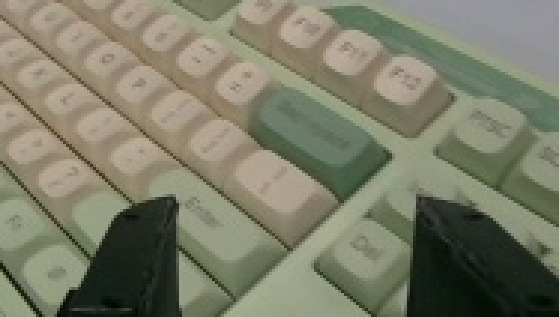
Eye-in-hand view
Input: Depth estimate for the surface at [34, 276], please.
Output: roughly 15.8 cm
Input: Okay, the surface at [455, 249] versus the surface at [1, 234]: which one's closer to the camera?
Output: the surface at [455, 249]
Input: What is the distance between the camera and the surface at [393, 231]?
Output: roughly 15.7 cm
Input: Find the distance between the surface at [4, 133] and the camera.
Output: roughly 19.4 cm
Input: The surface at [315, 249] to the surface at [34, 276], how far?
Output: roughly 7.1 cm
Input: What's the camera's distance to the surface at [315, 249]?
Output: roughly 15.9 cm
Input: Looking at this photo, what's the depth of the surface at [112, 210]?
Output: roughly 16.9 cm
